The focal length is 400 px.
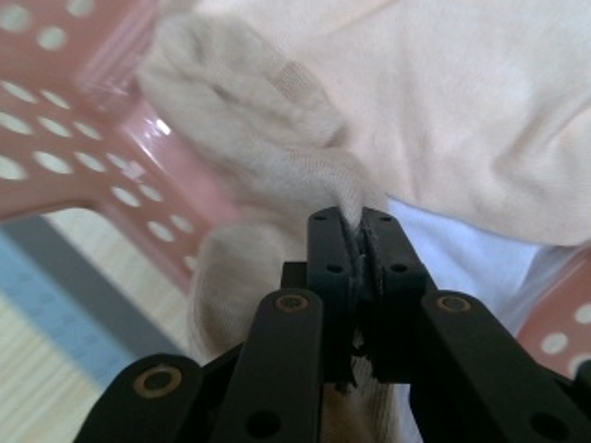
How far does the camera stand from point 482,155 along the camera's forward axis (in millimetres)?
129

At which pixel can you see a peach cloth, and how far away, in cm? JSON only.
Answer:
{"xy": [525, 109], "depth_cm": 12.3}

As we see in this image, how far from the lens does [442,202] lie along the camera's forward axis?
137 mm

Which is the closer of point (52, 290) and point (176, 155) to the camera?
point (52, 290)

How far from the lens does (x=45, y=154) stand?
10.9 cm

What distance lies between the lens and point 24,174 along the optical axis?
0.097 meters

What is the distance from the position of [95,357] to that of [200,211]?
83mm

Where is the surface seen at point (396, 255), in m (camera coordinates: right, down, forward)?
(0.022, 0.007, 0.085)

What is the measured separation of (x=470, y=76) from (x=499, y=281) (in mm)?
71

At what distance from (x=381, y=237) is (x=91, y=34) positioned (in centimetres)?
12.7

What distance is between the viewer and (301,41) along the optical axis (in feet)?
0.469

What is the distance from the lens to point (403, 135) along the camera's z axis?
0.137m

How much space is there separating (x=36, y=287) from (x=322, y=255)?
0.189ft

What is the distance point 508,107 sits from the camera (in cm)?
12.4

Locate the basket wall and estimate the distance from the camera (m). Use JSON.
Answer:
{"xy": [45, 139], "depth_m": 0.115}

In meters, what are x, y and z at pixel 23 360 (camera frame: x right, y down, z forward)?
(-0.118, 0.060, 0.178)

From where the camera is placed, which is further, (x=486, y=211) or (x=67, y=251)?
(x=486, y=211)

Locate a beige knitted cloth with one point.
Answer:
(266, 139)

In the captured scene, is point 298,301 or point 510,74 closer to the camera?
point 298,301

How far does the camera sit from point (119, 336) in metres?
0.083
